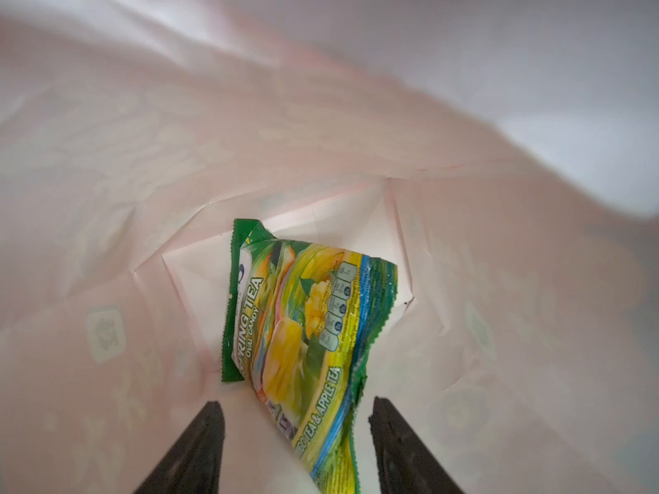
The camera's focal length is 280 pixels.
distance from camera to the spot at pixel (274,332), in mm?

167 millimeters

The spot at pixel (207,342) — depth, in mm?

237 millimeters

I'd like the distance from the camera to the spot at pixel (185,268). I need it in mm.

234 millimeters

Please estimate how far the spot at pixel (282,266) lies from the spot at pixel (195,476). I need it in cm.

11.8 centimeters

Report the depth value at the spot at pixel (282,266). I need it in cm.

17.6 centimeters

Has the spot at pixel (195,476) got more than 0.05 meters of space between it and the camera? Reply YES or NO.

YES

